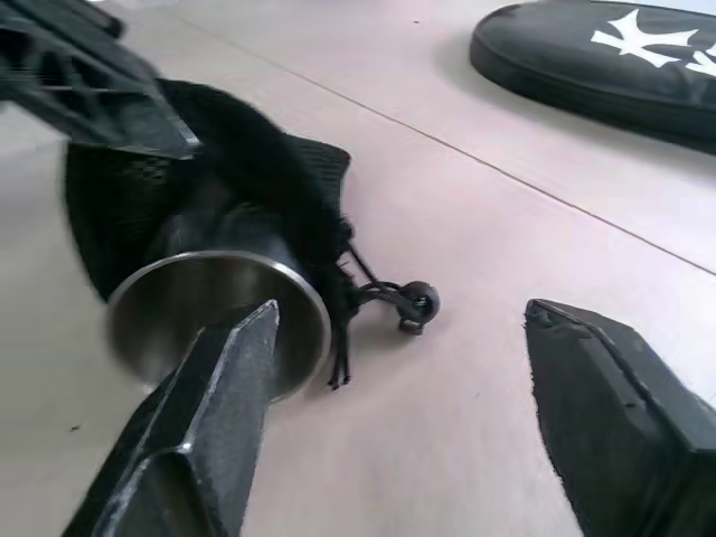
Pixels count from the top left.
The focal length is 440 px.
The spot at pixel (229,508) — depth?
0.066 m
The spot at pixel (226,228) — depth?
0.127 m
The spot at pixel (149,407) — depth?
0.064 m
The spot at pixel (134,449) — depth?
0.058 m
The spot at pixel (402,299) — depth?
0.169 m
The spot at pixel (681,294) — depth?
0.186 m
